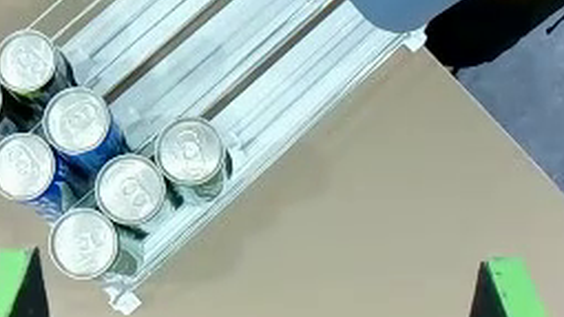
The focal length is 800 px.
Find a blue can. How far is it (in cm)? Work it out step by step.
Location: (82, 131)
Opposite edges: (56, 150), (108, 109)
Apparent size = √((108 - 56)² + (150 - 109)²) = 66 px
Actual size ≈ 5.0 cm
Depth = focal length × actual size / apparent size = 800 × 5.0 / 66 = 60.6 cm
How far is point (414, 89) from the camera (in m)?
0.74
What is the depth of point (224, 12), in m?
0.76
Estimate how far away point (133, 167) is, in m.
0.58
